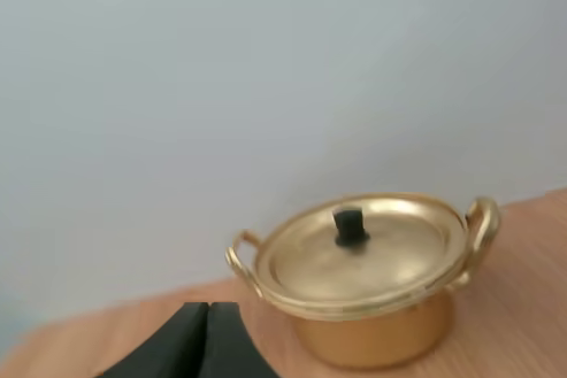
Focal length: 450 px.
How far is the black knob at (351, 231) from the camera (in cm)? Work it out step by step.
Physical size: about 2.9 cm
Edges: (347, 209), (354, 245)
Size in the image = sqrt((354 - 347)^2 + (245 - 209)^2) = 37 px
Distance = focal length * physical size / size in the image = 450 * 2.9 / 37 = 35.3 cm
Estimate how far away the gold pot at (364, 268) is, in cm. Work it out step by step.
Physical size: about 16.3 cm
Edges: (244, 280), (469, 280)
Size in the image = 469 - 244 = 225 px
Distance = focal length * physical size / size in the image = 450 * 16.3 / 225 = 32.6 cm
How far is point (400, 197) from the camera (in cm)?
39.5
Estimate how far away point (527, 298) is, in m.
0.348
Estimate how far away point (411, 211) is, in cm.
37.5
